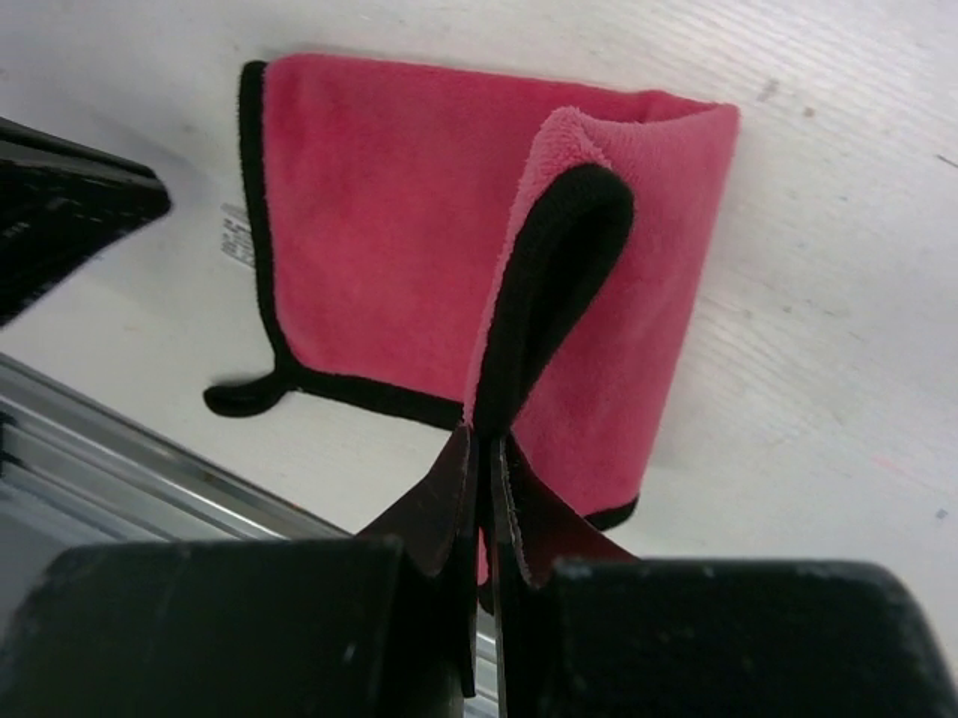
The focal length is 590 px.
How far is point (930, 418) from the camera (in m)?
0.226
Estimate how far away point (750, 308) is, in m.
0.222
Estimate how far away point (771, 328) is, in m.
0.224
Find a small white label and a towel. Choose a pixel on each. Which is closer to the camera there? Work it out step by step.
Small white label: pixel (234, 238), depth ≈ 25.5 cm
Towel: pixel (397, 178), depth ≈ 21.8 cm
Comparison: 21.8 < 25.5
Closer: towel
